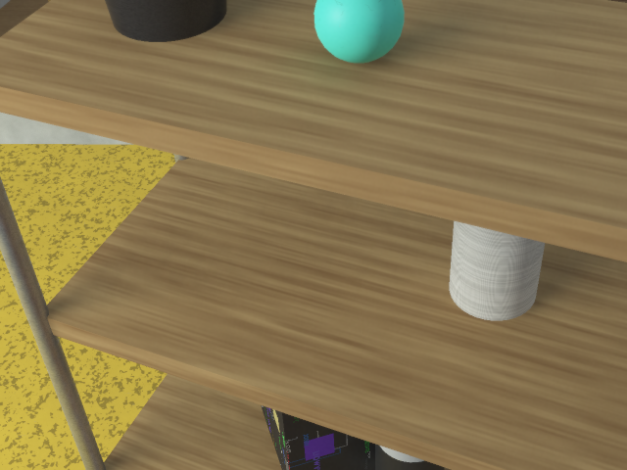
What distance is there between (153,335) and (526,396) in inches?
8.17

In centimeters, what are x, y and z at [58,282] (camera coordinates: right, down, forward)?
(-29.8, 5.6, 103.0)

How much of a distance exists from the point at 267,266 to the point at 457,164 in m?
0.22

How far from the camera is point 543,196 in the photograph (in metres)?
0.32

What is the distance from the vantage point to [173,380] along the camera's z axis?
0.68 meters

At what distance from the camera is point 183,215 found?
1.895ft

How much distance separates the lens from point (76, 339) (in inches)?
20.30

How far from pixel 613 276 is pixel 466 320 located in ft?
0.31

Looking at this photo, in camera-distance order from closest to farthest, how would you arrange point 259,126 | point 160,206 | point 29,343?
point 259,126 < point 160,206 < point 29,343

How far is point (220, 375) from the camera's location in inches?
18.71

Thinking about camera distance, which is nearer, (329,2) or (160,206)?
(329,2)

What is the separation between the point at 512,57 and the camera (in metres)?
0.40

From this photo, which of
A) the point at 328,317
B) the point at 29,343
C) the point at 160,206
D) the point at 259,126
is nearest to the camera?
the point at 259,126

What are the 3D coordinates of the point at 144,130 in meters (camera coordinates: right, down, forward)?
(-0.072, -0.045, 0.377)

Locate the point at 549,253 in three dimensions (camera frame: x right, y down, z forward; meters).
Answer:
(0.143, 0.011, 0.534)

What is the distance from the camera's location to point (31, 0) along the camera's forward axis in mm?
3637

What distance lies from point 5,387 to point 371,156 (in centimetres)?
69.2

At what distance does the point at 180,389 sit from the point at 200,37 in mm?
334

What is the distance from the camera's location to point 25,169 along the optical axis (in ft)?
3.94

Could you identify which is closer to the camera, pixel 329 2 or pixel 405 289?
pixel 329 2

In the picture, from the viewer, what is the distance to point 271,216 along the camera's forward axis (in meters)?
0.57

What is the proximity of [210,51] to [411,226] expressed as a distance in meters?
0.20
